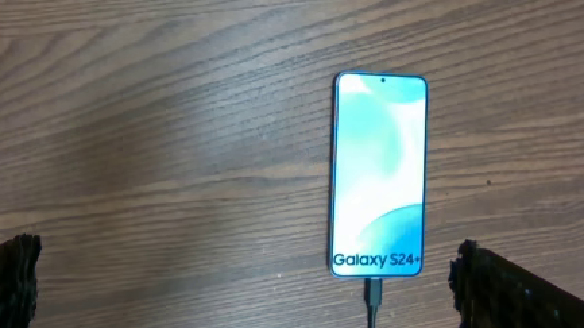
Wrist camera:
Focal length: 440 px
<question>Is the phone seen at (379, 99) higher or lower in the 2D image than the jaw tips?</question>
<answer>The phone seen at (379, 99) is higher in the 2D image.</answer>
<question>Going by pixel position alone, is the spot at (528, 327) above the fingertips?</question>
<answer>No.</answer>
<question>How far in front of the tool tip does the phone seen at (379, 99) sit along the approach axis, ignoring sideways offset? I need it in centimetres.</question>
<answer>23.9 cm from the fingertips.</answer>
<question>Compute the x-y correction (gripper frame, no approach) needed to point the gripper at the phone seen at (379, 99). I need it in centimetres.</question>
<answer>The gripper should go 9.8 cm right and 6.9 cm down.</answer>
